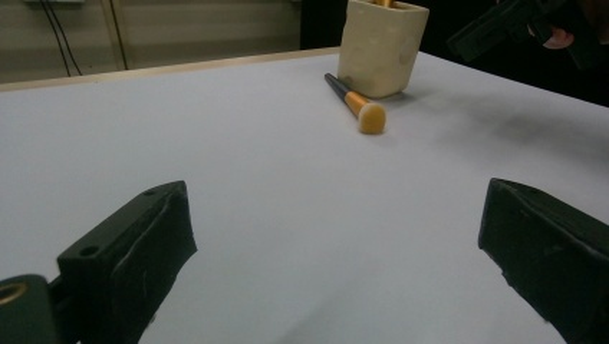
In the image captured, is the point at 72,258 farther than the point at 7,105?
No

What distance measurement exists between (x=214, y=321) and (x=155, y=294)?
8.9cm

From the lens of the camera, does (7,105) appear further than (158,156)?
Yes

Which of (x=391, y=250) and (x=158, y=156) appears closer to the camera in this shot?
(x=391, y=250)

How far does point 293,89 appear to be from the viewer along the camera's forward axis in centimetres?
41.1

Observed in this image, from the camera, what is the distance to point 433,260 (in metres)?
0.20

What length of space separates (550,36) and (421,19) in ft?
0.44

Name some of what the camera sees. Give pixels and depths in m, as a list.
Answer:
- cup (381, 48): 0.368 m

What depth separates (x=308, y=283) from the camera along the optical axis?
174 mm

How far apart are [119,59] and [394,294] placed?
151.2 centimetres

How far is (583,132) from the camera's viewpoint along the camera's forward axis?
38.9 centimetres

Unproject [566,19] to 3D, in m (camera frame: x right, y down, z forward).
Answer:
(0.270, -0.158, 0.319)

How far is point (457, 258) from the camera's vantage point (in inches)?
7.87

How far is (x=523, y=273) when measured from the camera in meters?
0.08

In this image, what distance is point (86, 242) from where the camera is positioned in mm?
61

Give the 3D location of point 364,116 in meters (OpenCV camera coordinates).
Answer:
(0.061, -0.058, 0.323)

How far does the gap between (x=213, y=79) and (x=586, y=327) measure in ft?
1.39

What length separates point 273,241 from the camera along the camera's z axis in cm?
19.6
